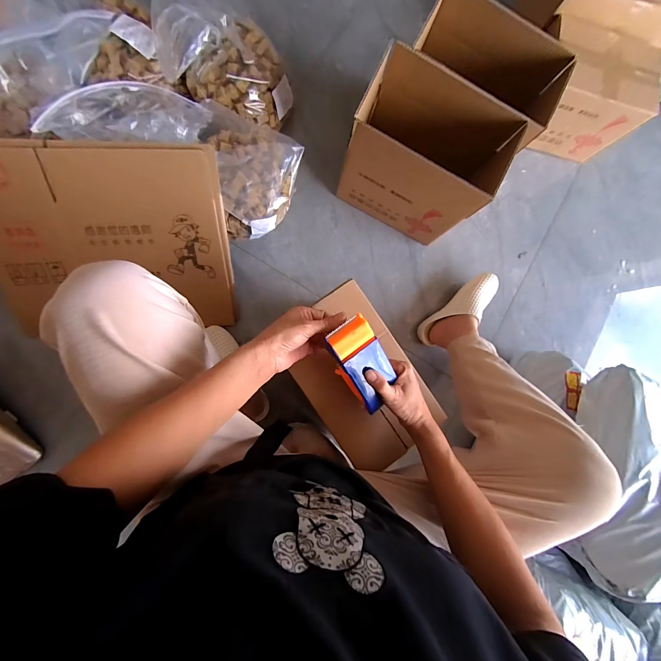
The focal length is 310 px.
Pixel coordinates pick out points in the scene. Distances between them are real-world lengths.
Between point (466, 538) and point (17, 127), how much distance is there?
98.7cm

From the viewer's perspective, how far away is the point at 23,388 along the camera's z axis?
664mm

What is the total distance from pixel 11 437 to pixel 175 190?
597 mm

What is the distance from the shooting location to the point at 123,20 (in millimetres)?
582

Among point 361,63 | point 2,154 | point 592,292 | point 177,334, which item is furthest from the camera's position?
point 592,292

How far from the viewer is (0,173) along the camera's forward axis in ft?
1.726

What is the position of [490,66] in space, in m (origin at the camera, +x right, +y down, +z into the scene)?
(0.346, -0.570, 0.662)

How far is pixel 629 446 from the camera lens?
54.7cm

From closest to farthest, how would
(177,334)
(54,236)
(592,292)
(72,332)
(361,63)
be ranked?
(72,332)
(177,334)
(54,236)
(361,63)
(592,292)

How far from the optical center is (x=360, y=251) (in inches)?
30.78

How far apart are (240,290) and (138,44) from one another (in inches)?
19.66

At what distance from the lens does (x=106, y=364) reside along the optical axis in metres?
0.318

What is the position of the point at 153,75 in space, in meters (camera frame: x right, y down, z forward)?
(-0.356, -0.512, 0.617)

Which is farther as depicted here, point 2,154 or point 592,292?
point 592,292

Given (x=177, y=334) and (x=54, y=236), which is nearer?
(x=177, y=334)

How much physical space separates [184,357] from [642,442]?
76.5cm

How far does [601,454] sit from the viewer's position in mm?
411

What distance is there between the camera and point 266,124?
0.682 meters

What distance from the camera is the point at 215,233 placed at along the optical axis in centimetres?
62.7

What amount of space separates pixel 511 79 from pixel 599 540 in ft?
3.028

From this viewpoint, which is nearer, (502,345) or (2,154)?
(2,154)

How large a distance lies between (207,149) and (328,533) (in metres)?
0.625

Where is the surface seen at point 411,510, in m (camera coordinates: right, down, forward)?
(0.110, 0.247, 0.420)
